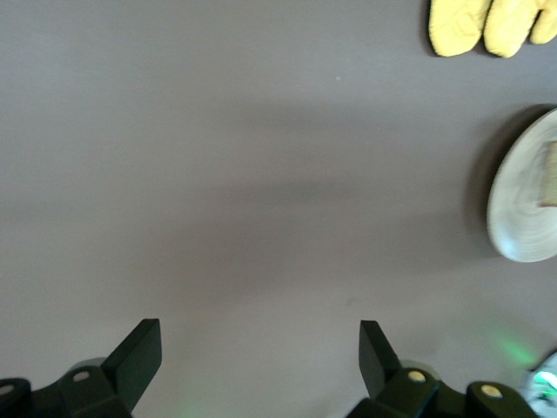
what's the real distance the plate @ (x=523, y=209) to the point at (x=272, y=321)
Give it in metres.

0.521 m

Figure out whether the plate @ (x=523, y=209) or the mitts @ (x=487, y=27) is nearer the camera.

the mitts

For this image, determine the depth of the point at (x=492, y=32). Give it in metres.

0.487 m

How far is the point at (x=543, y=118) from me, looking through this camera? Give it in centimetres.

56.4 cm

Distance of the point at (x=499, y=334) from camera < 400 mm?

no

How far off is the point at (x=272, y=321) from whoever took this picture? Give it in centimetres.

57.5 cm

